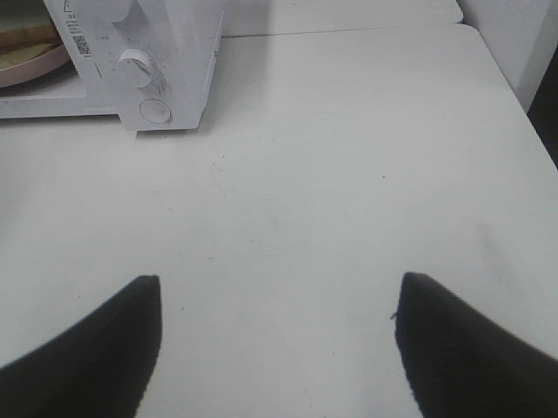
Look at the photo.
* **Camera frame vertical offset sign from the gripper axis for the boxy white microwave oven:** up
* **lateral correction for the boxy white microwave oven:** left
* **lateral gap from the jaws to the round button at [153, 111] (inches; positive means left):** 5.5
